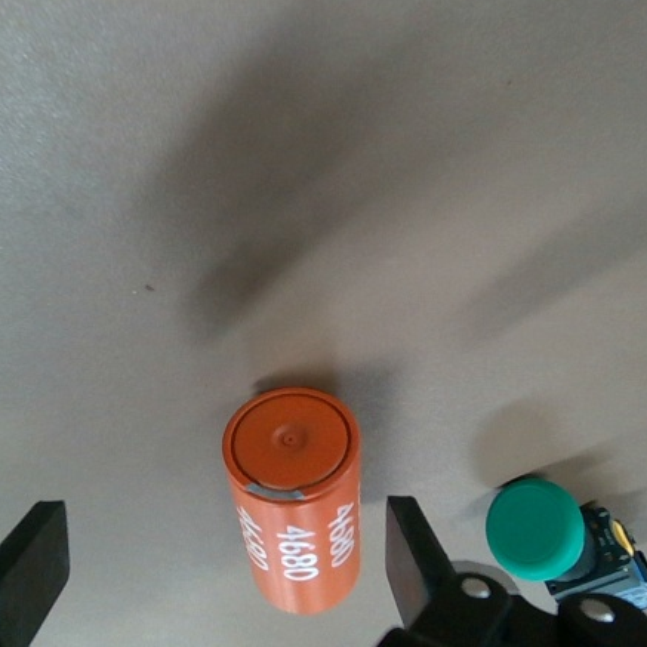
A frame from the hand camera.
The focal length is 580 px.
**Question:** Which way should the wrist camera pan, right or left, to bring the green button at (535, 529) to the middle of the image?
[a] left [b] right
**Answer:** b

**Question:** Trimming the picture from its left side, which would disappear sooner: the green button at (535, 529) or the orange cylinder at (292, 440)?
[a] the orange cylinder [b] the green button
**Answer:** a

